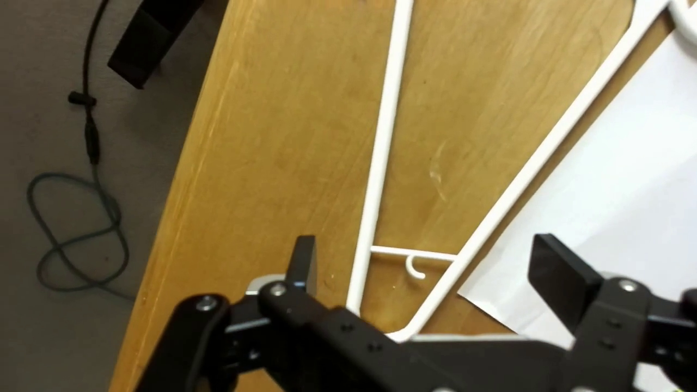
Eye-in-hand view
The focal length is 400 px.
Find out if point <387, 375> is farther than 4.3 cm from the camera yes
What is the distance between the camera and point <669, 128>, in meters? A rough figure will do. The depth is 0.21 m.
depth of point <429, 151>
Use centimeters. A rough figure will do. It's about 21 cm away.
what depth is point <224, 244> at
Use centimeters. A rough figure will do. It's roughly 22 cm from the lens.
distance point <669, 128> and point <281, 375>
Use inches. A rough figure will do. Close to 9 in.
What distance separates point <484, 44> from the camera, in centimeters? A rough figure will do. I'd say 20 cm.
